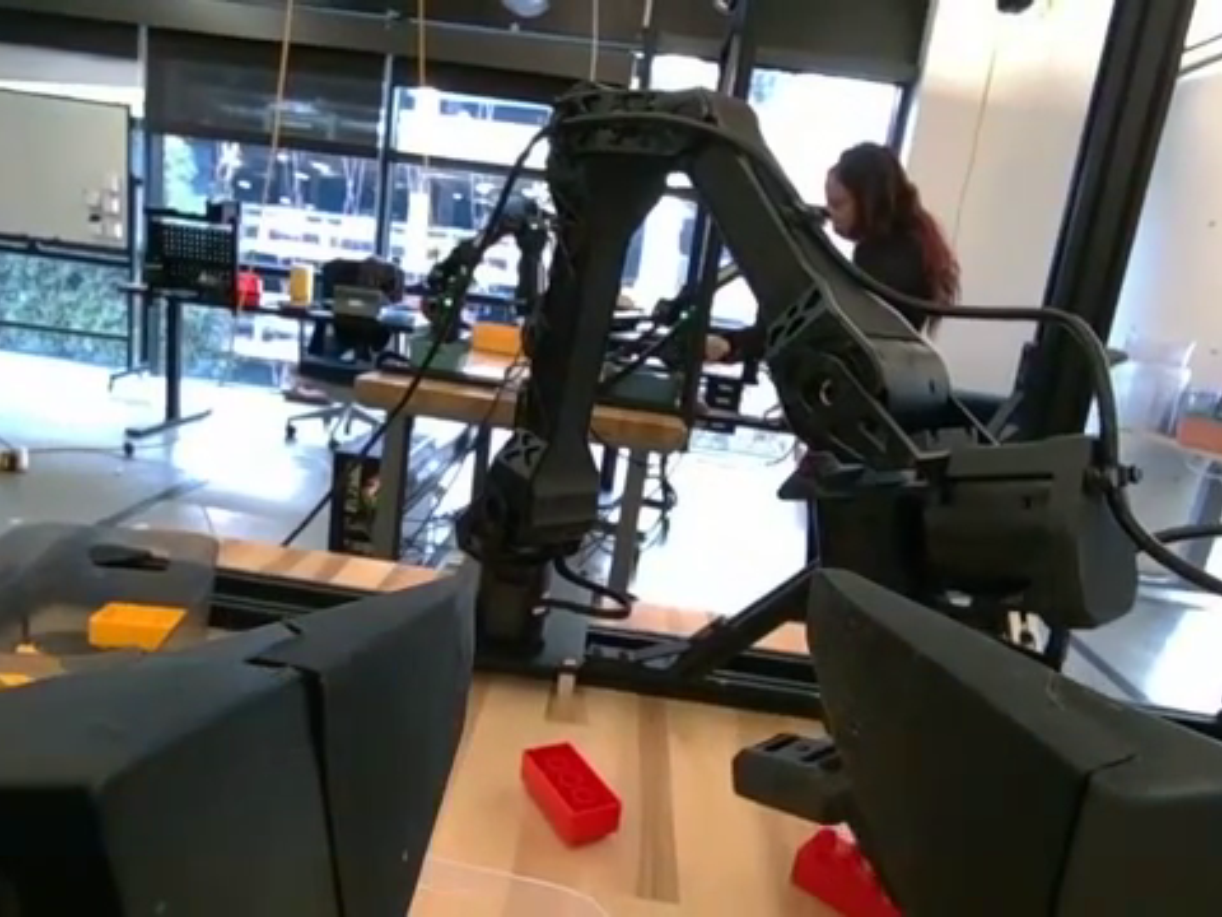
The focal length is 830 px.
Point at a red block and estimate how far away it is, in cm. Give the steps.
Position in the image: (568, 790)
Endpoints: (543, 810), (594, 772)
Apparent size = sqrt((594 - 543)^2 + (810 - 772)^2) = 64 px
Actual size ≈ 3.8 cm
Depth = focal length * actual size / apparent size = 830 * 3.8 / 64 = 49.3 cm
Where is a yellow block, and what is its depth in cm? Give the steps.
Position in the image: (128, 625)
Endpoints: (90, 625), (172, 629)
Apparent size = sqrt((172 - 90)^2 + (629 - 625)^2) = 82 px
Actual size ≈ 5.9 cm
Depth = focal length * actual size / apparent size = 830 * 5.9 / 82 = 59.7 cm
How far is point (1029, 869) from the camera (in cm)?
6.3
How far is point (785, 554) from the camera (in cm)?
350.0
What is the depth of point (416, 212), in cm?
435.7
